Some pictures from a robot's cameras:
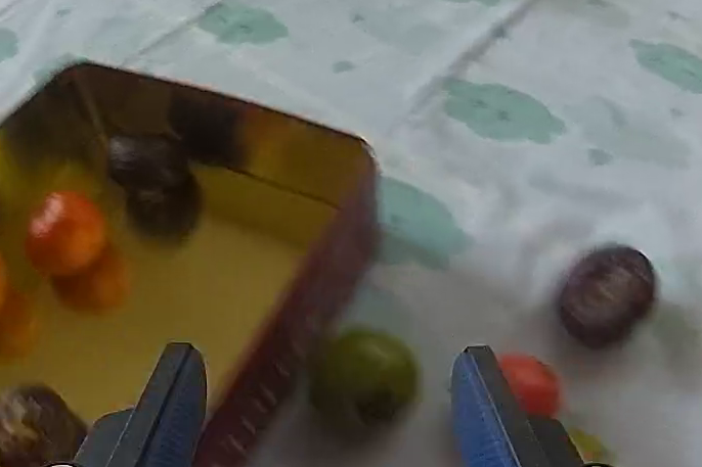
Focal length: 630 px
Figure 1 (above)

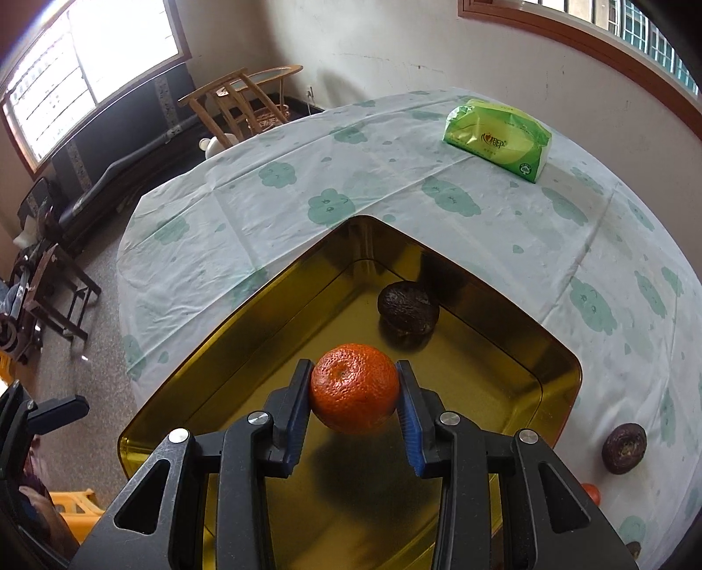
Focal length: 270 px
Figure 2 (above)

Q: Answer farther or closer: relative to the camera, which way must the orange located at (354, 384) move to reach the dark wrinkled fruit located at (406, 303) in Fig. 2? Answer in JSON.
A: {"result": "farther"}
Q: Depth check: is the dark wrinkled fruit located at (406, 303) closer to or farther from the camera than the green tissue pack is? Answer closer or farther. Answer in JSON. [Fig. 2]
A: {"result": "closer"}
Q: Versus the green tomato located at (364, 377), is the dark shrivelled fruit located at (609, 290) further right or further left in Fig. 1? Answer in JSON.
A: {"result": "right"}
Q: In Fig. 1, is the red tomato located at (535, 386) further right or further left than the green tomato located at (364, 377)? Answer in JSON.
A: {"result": "right"}
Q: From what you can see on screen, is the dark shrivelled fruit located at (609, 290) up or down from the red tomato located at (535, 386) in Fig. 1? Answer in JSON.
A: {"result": "up"}
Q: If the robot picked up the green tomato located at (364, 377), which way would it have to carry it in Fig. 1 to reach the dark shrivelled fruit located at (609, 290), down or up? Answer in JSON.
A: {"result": "up"}
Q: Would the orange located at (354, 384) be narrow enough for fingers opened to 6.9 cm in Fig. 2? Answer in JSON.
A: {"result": true}
